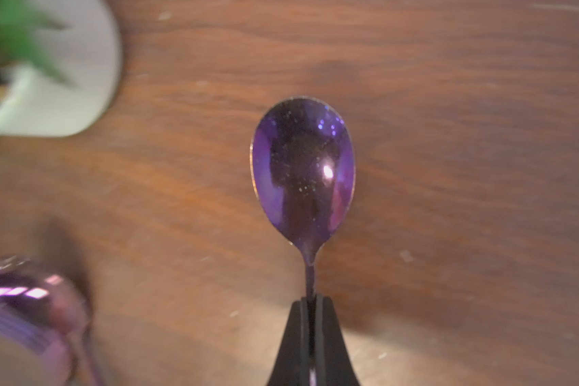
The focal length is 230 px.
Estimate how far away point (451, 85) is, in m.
0.094
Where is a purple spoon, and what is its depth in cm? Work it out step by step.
Location: (302, 148)
Edge pixels: (261, 204), (353, 192)
Apparent size = √((353 - 261)² + (204 - 192)²) = 93 px
Real size ≈ 3.4 cm
Distance = focal length × real size / apparent size = 230 × 3.4 / 93 = 8.4 cm
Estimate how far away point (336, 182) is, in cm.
8.2
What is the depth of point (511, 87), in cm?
9.0
